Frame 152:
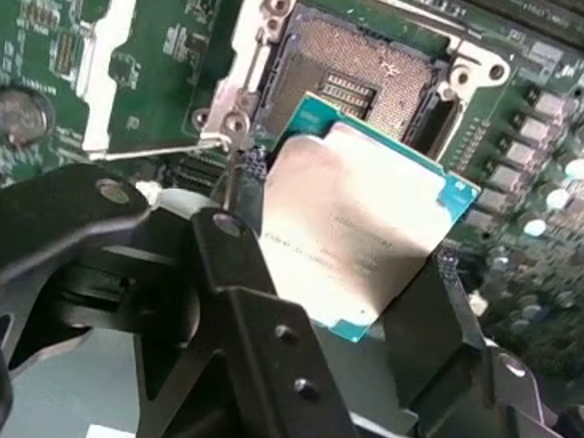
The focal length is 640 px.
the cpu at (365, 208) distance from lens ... 6 inches
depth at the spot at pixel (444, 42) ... 9 inches
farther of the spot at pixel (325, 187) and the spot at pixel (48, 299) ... The spot at pixel (325, 187)
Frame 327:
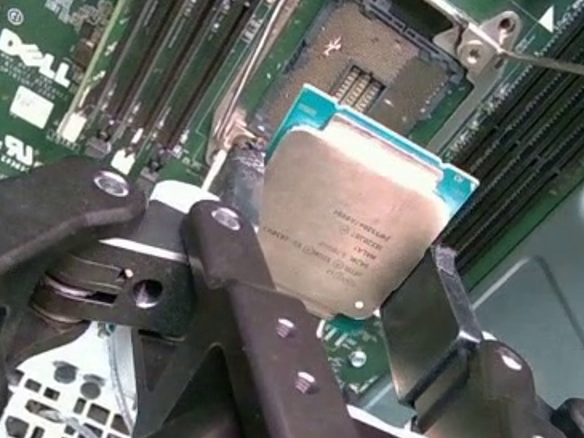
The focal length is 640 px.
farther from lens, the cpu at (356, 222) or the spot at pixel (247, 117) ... The spot at pixel (247, 117)
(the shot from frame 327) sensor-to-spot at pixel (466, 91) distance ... 9 inches
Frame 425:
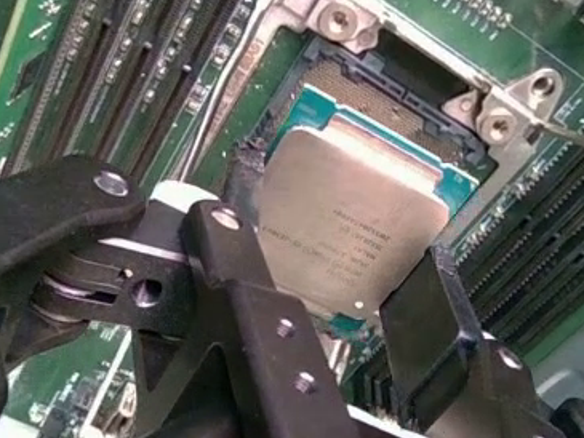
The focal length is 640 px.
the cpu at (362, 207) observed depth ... 6 inches
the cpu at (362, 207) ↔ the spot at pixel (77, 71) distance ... 3 inches
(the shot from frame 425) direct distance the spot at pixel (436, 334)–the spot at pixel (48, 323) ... 3 inches
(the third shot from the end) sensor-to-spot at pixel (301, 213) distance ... 6 inches
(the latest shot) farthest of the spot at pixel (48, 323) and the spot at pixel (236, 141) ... The spot at pixel (236, 141)
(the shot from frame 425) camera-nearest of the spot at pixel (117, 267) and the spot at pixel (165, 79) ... The spot at pixel (117, 267)
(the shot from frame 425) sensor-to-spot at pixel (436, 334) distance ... 5 inches
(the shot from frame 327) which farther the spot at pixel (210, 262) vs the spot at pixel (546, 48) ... The spot at pixel (546, 48)
